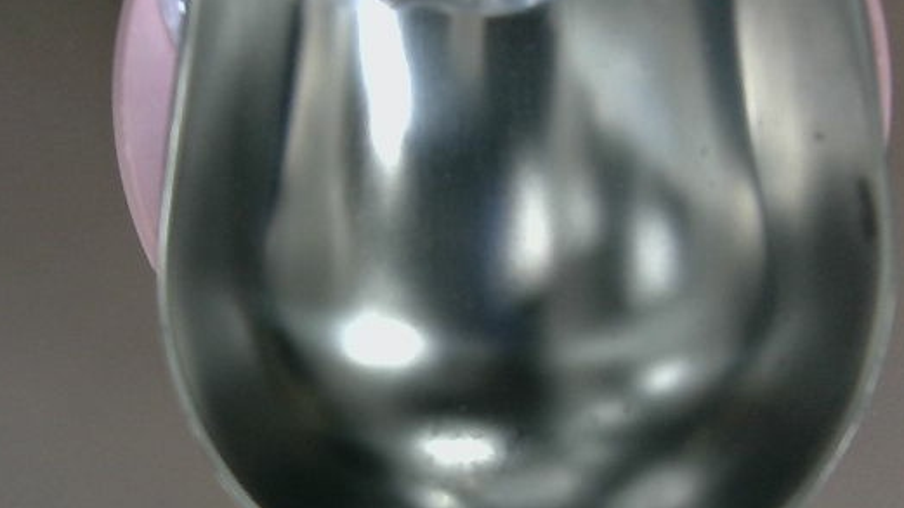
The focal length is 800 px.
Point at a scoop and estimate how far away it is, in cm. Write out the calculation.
Position in the image: (526, 274)
Edges: (170, 357), (880, 357)
Span in pixels = 880 − 170 = 710 px
Physical span ≈ 12.4 cm
Distance from the camera = focal length × physical span ÷ span in pixels = 800 × 12.4 ÷ 710 = 14.0 cm
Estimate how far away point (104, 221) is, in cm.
29.5
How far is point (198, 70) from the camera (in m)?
0.149
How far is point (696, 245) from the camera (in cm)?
14.3
